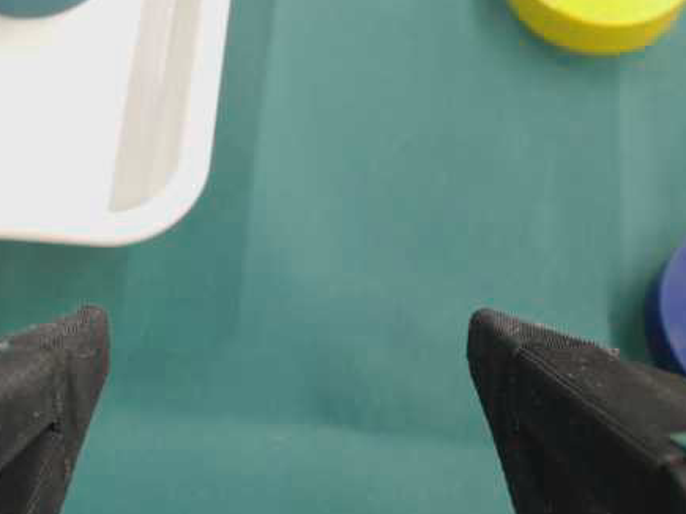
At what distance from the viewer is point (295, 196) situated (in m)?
0.372

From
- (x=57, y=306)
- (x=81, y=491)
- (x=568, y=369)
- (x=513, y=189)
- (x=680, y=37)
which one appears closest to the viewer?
(x=568, y=369)

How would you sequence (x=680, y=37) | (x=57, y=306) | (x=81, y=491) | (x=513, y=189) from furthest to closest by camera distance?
(x=680, y=37) > (x=513, y=189) > (x=57, y=306) > (x=81, y=491)

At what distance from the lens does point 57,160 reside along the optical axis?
0.371m

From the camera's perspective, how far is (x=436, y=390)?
13.63 inches

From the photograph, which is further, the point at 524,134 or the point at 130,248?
the point at 524,134

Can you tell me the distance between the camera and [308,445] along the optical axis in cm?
33.5

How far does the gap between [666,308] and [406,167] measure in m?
0.105

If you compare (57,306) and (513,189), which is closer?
(57,306)

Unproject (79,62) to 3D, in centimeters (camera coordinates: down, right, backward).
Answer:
(-7.6, -10.3, -38.8)

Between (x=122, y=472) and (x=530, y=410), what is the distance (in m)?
0.219

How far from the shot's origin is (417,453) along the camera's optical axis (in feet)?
1.105

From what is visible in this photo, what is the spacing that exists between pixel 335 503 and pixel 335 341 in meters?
0.056

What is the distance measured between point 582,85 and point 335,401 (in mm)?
161

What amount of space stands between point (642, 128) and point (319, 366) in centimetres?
15.7

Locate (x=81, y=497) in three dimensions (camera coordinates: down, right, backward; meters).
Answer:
(0.079, -0.086, -0.323)

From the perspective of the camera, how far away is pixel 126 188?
1.205 ft

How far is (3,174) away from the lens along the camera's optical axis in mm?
367

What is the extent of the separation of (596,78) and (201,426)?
0.205m

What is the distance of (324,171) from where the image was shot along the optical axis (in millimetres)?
378

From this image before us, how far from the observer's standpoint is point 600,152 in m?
0.388

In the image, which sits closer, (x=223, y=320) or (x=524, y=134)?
(x=223, y=320)

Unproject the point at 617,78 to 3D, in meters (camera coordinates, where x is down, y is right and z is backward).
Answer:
(-0.070, 0.107, -0.402)
